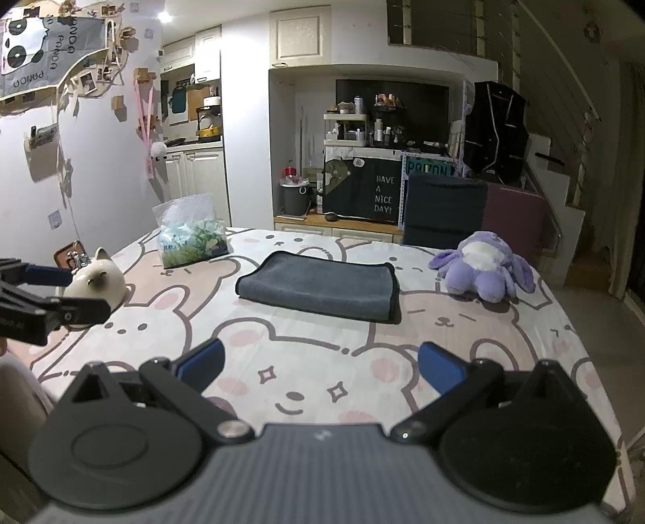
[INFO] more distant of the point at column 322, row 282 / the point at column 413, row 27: The point at column 413, row 27
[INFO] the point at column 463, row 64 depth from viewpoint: 5ft
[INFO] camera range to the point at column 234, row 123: 7ft
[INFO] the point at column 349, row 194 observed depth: 8ft
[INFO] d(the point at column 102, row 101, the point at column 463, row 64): 7ft
